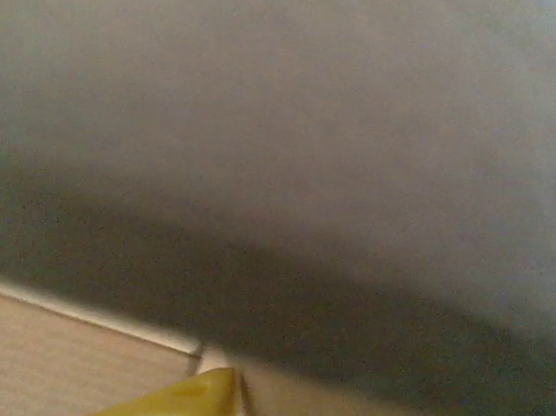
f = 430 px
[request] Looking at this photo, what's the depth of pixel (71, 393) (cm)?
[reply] 13.5 cm
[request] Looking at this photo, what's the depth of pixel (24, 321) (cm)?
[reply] 15.0 cm
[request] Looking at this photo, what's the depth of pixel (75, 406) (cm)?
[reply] 13.3 cm
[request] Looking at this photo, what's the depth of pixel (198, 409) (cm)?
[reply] 7.1 cm
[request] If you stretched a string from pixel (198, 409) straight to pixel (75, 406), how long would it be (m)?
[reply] 0.085 m
